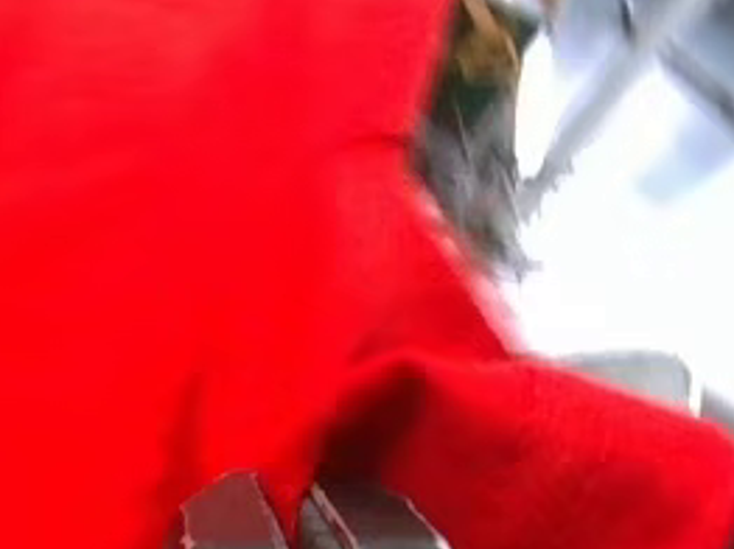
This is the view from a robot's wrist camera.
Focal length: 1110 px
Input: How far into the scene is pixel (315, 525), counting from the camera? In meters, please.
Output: Depth: 0.081 meters.
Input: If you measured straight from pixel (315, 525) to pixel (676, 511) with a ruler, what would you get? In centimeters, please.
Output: roughly 3.7 centimeters
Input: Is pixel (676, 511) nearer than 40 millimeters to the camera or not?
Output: Nope
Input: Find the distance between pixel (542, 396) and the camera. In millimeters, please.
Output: Around 99 millimeters.
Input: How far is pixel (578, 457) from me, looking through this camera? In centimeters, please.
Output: About 9.8 centimeters from the camera.
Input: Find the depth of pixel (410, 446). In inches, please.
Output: Estimated at 3.8 inches.
